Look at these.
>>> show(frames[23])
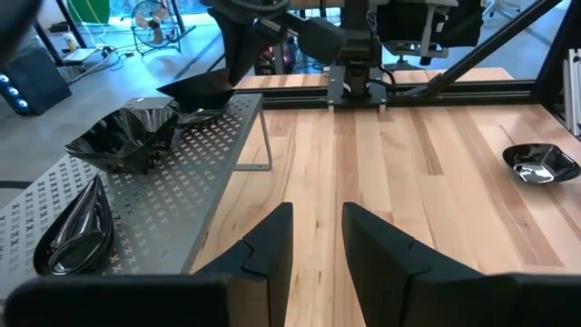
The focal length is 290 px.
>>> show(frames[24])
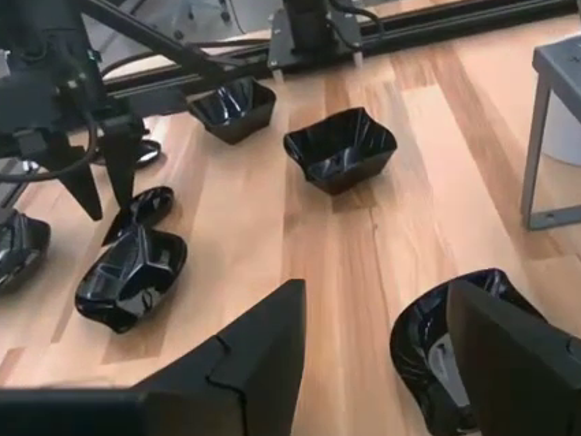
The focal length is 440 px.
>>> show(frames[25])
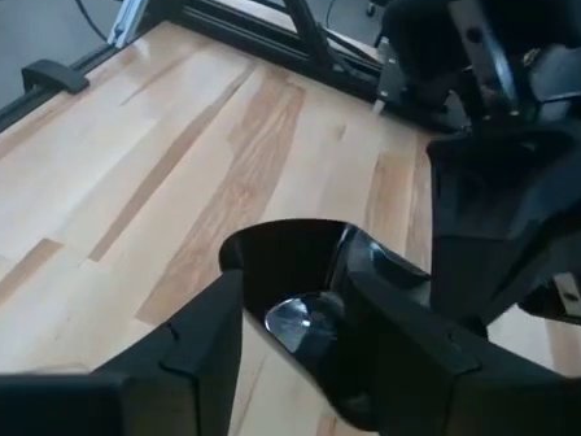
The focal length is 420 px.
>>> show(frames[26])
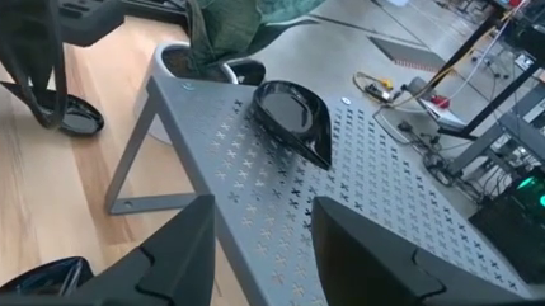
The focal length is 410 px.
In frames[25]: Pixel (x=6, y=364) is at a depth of 22.3 centimetres.
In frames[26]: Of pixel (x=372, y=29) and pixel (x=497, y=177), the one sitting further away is pixel (x=372, y=29).
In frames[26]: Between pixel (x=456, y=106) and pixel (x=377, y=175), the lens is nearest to pixel (x=377, y=175).
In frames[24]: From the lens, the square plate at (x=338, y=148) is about 43.2 centimetres away.
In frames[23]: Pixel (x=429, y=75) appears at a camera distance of 71.3 centimetres.
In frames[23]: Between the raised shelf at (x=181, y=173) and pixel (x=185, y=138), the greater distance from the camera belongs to pixel (x=185, y=138).
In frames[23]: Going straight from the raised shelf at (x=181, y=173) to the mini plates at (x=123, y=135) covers 9.9 centimetres.
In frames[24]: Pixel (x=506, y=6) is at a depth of 56.9 centimetres.
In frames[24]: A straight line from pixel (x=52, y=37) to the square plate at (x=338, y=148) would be 25.0 centimetres long.
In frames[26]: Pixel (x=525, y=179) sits 235.6 centimetres from the camera.
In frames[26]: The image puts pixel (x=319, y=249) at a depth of 10.1 centimetres.
